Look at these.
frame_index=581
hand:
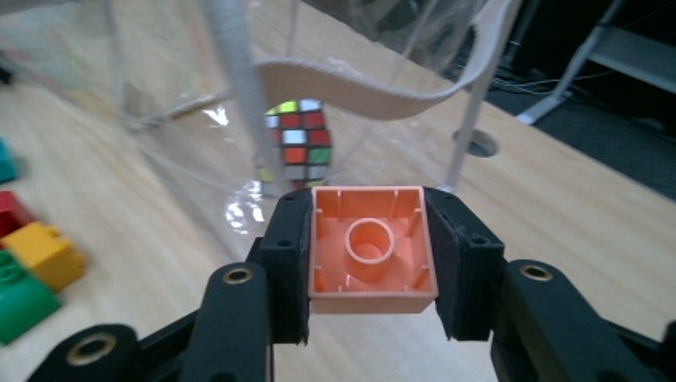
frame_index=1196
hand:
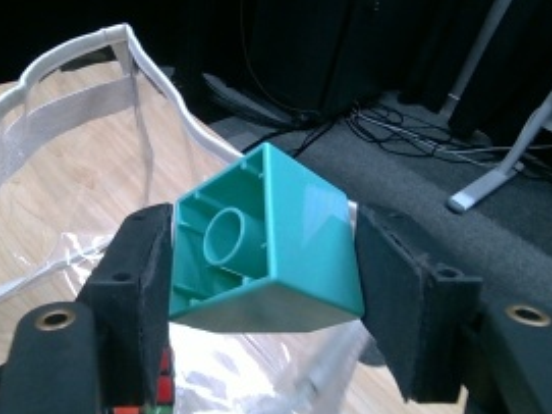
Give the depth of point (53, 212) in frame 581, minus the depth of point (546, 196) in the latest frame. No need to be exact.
-155 cm
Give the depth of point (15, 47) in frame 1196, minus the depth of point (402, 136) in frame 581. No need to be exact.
79 cm
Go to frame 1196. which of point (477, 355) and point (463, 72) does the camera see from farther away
point (463, 72)
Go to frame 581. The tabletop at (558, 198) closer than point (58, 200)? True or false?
false
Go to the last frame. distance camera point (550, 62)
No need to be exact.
175 cm
